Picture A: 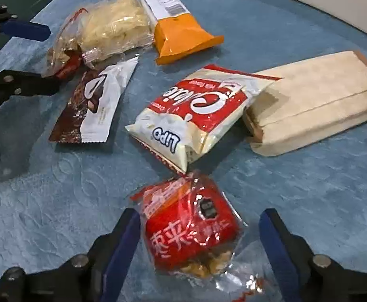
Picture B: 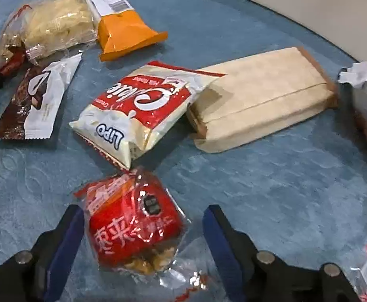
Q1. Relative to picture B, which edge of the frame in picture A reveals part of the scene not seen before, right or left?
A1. left

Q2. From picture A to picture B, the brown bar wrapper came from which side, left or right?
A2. right

